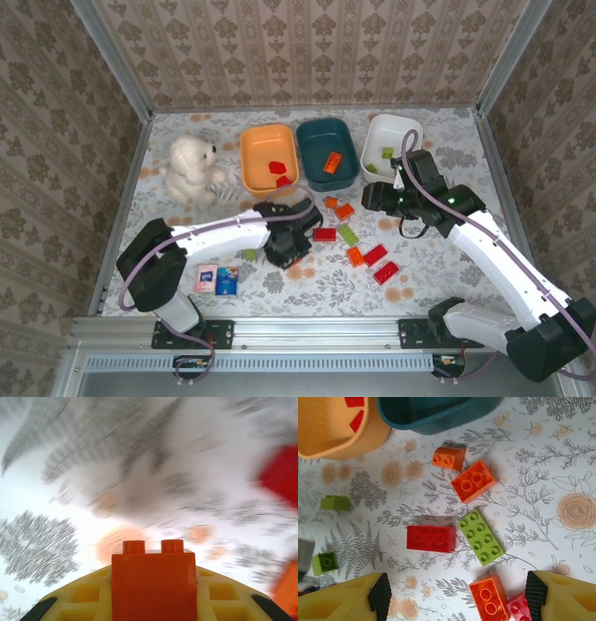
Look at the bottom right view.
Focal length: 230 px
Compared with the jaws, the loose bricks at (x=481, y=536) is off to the right.
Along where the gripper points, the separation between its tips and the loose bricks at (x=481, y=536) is 16.2 cm.
